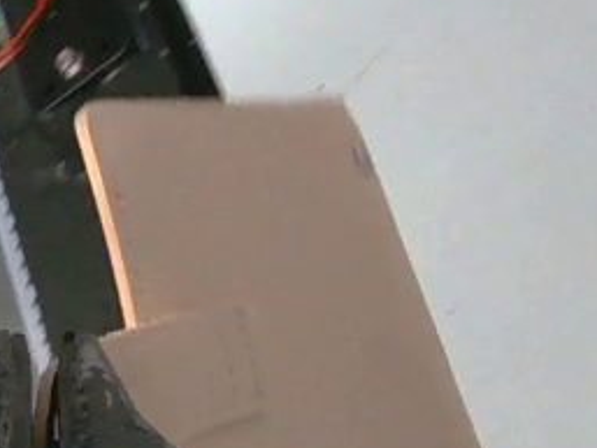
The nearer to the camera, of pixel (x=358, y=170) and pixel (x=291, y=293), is pixel (x=291, y=293).
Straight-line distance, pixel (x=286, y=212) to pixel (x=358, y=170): 2.8 cm.
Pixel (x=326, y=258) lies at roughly 21.2 cm from the camera.
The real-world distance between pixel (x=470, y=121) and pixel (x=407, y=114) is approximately 2.6 cm.
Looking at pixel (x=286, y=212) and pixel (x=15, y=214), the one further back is pixel (x=15, y=214).
